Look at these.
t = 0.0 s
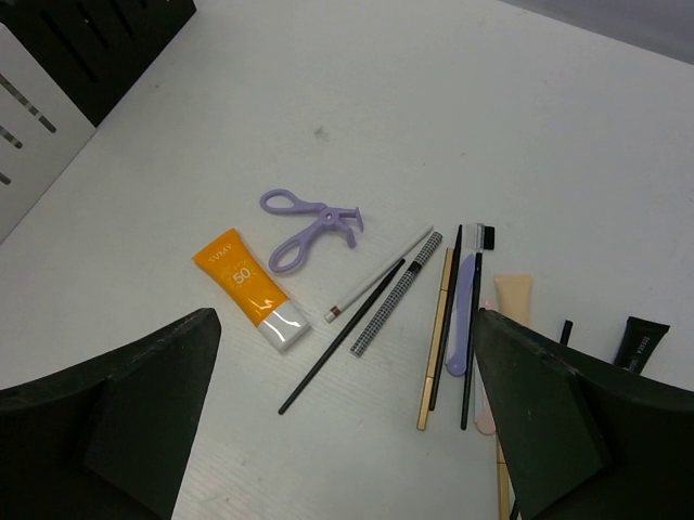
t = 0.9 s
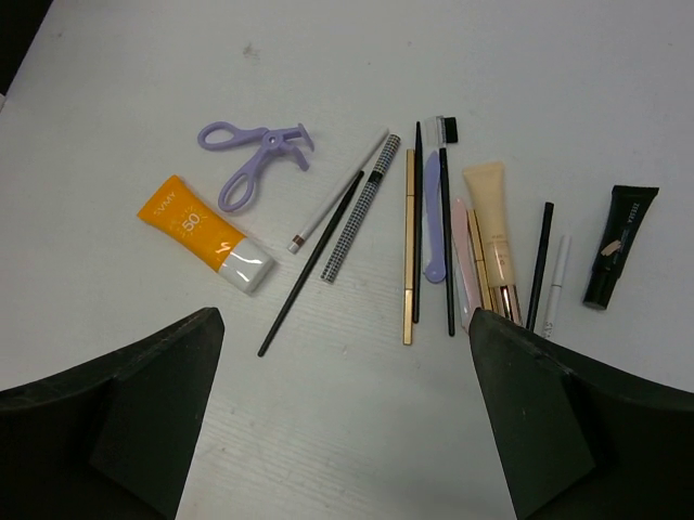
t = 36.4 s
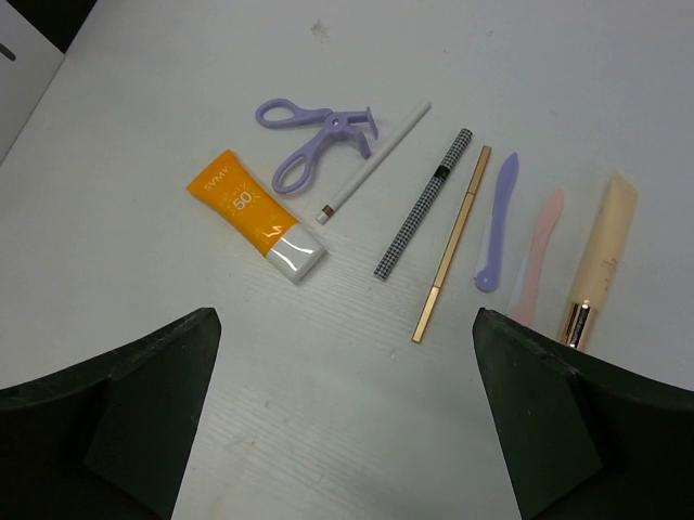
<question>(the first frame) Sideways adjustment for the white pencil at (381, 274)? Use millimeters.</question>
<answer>31 mm right</answer>
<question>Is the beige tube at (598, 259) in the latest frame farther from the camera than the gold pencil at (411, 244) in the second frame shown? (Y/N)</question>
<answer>N</answer>
